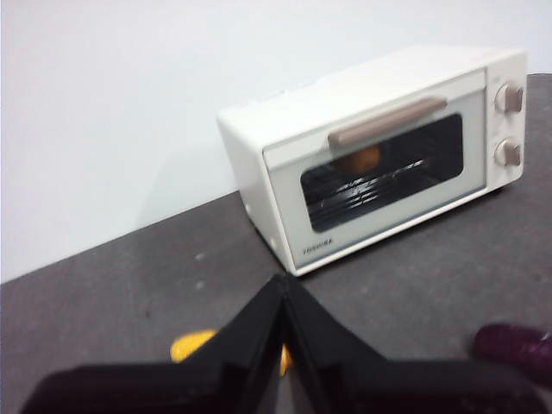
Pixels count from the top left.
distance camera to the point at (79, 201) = 719 mm
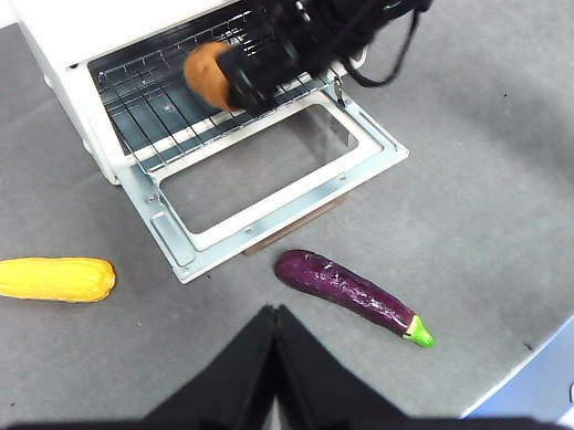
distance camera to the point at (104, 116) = 484 mm
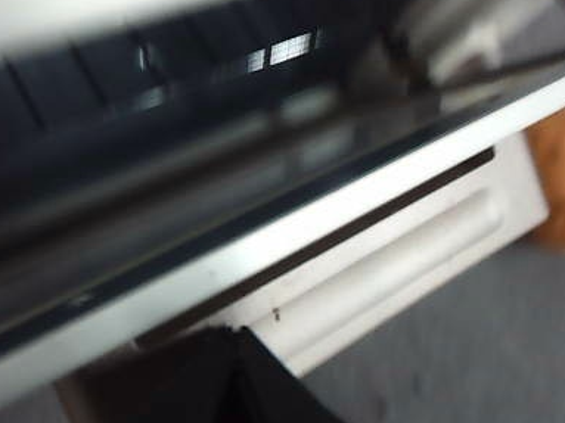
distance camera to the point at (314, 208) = 146 mm
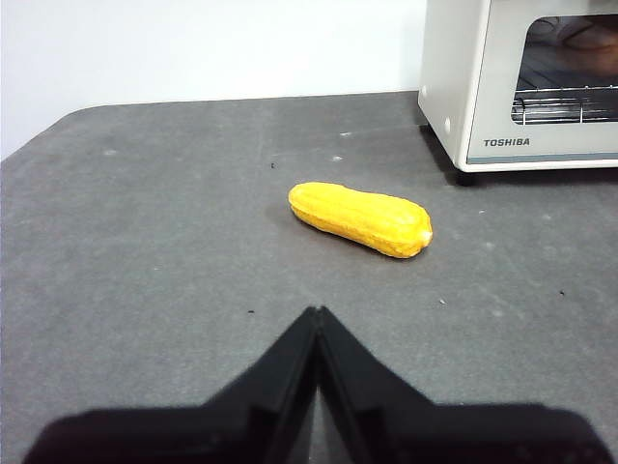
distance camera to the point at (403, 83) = 746 mm
